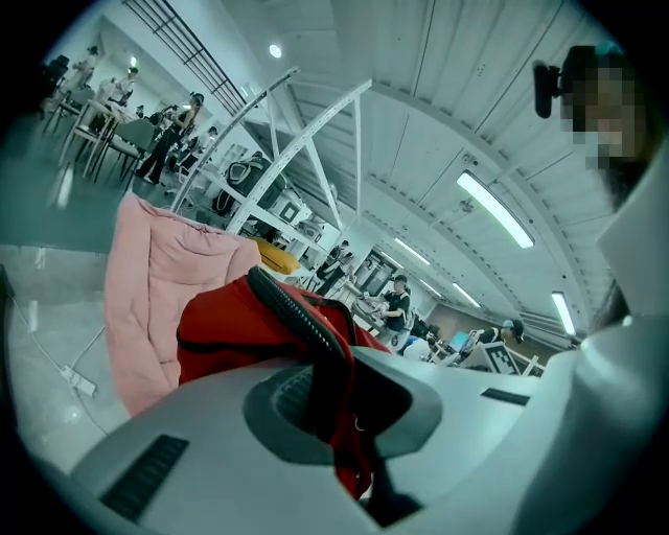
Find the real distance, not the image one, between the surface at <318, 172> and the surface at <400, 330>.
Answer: That's roughly 2206 millimeters.
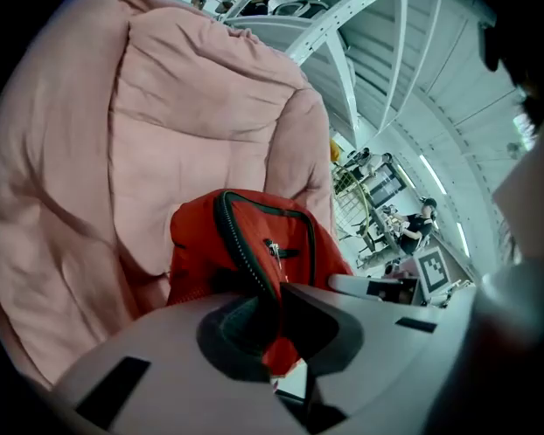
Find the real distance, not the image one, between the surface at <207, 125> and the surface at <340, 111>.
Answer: That's roughly 872 millimeters.
